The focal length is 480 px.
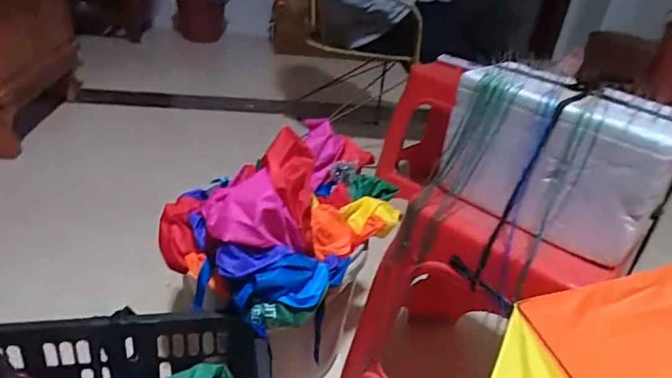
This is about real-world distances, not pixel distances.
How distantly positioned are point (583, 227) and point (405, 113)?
1.001 metres

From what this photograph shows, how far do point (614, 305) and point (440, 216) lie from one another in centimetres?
27.4

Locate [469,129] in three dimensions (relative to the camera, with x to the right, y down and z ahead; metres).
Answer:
(0.193, -0.086, 0.694)

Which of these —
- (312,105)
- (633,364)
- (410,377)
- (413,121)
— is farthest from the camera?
(312,105)

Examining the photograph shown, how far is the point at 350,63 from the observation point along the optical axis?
8.374 ft

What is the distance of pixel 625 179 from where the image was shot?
56.9 cm

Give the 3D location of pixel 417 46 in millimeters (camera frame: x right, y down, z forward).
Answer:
(364, -636, 2151)

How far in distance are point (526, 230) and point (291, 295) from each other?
1.118 feet

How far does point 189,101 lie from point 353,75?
0.765 m

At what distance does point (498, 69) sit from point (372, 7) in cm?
89.7

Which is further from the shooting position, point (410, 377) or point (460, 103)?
point (410, 377)

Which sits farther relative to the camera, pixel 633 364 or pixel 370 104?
pixel 370 104

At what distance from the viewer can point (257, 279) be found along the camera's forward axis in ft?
2.262

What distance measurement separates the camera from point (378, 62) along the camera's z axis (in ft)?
6.062

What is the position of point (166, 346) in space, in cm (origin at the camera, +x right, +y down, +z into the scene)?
(-26.1, 24.3, 74.0)

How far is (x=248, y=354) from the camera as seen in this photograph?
0.767 metres

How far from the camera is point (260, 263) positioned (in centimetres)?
68.9

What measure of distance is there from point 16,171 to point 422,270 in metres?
1.310

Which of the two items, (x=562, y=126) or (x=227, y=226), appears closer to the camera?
(x=562, y=126)

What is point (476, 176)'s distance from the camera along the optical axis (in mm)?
696

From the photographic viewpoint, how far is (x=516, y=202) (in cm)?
64.5

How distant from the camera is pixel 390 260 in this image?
76.0 centimetres

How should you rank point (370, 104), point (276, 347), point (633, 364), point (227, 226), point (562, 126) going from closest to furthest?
point (633, 364) < point (562, 126) < point (227, 226) < point (276, 347) < point (370, 104)
